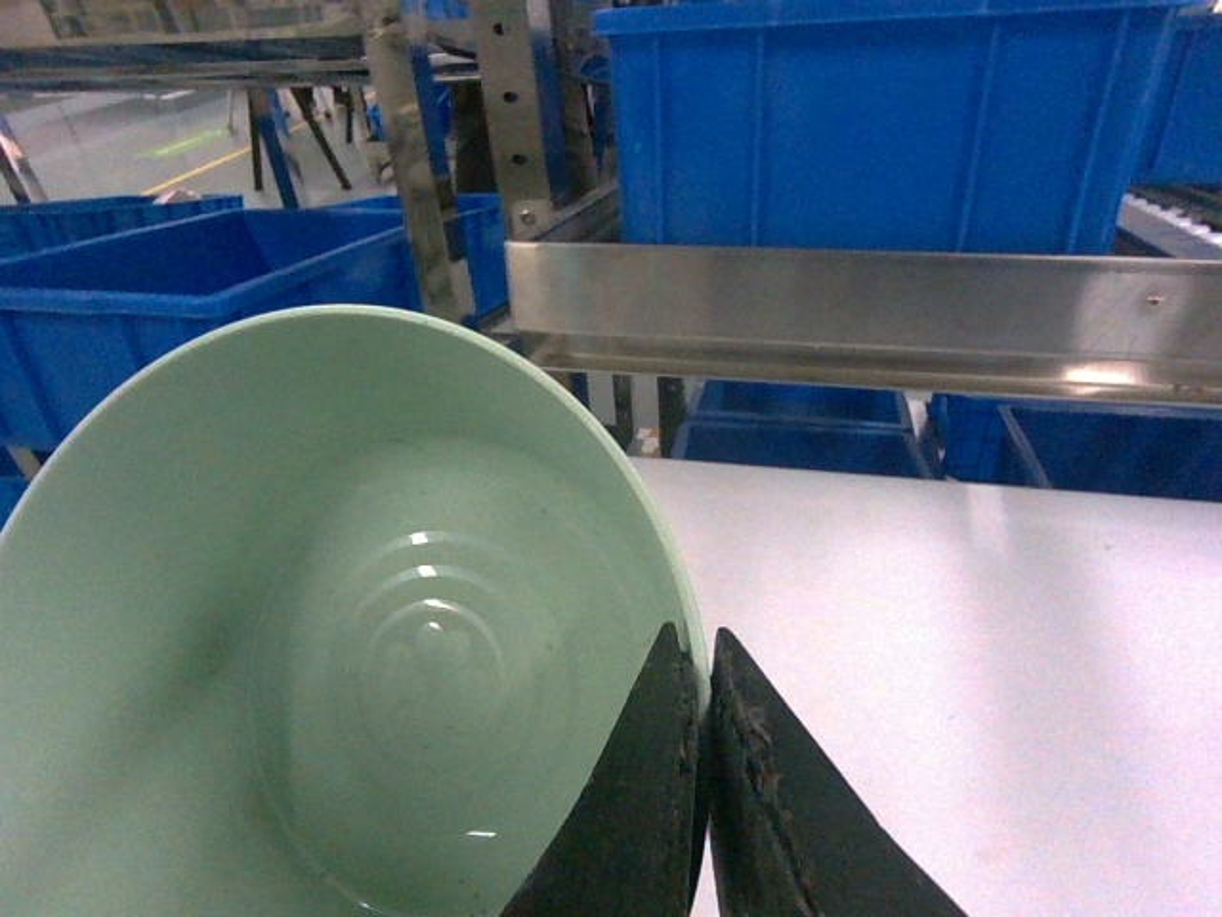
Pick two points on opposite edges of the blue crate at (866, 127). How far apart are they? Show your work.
Real size ≈ 32.5 cm
Edge pixels: (617, 127), (1144, 127)
Size in pixels = 1144 - 617 = 527 px
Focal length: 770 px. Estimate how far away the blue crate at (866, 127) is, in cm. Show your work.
Depth = focal length × real size / size in pixels = 770 × 32.5 / 527 = 47.5 cm
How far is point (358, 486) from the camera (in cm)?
14.9
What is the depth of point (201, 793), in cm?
14.2
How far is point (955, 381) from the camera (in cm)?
54.3
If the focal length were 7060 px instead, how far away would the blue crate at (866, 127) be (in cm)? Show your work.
Depth = focal length × real size / size in pixels = 7060 × 32.5 / 527 = 435.4 cm
